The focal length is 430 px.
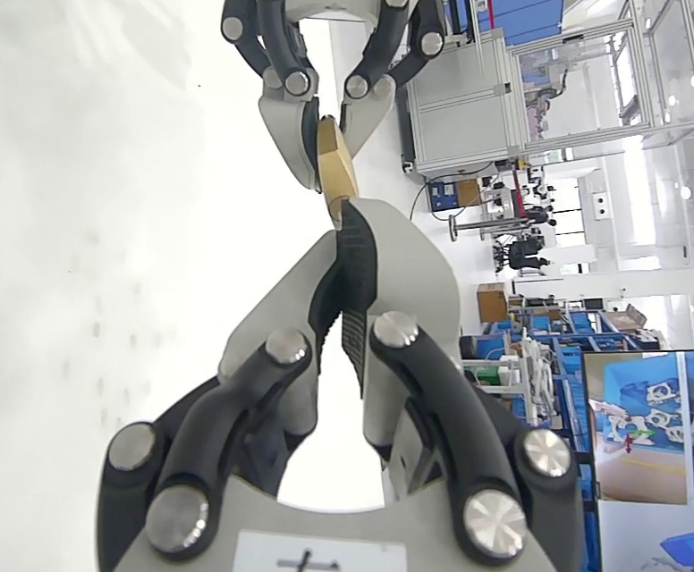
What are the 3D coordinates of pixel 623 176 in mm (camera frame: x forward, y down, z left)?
(6184, -1607, -4106)

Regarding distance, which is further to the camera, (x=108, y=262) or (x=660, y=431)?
(x=660, y=431)

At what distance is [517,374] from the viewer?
11.610 feet

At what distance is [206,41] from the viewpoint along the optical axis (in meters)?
0.306

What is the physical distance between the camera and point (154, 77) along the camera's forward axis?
26.0 centimetres

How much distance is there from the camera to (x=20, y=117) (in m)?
0.186

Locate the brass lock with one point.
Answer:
(333,165)

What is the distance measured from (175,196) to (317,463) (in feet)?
0.957

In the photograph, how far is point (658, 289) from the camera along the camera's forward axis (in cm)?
591.3

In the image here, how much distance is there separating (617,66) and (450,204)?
166.7cm

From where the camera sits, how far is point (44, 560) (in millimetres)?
197

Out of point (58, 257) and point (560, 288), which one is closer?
point (58, 257)

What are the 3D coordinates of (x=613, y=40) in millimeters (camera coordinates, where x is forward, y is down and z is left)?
(2830, -1733, -1919)

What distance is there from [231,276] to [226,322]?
3.5 centimetres

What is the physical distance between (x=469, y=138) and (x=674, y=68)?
142.6 centimetres

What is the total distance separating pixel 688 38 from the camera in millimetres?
2593

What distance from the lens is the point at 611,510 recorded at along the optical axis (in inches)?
82.67

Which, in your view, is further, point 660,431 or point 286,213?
point 660,431
